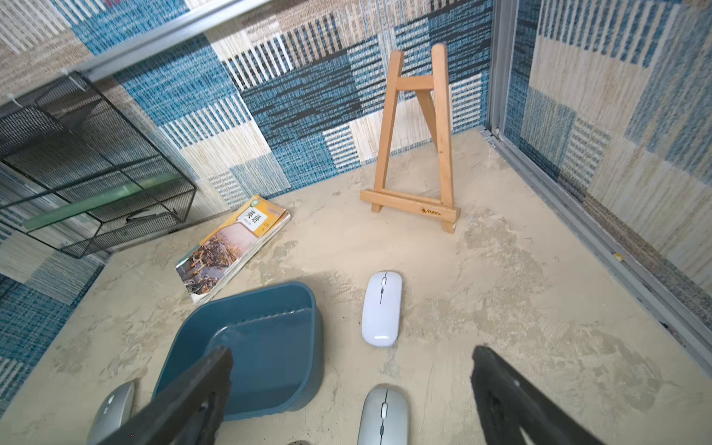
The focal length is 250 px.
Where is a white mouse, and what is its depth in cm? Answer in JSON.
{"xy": [379, 322], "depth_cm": 36.9}
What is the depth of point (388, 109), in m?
0.438
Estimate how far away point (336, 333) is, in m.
0.401
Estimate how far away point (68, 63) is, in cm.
49.3
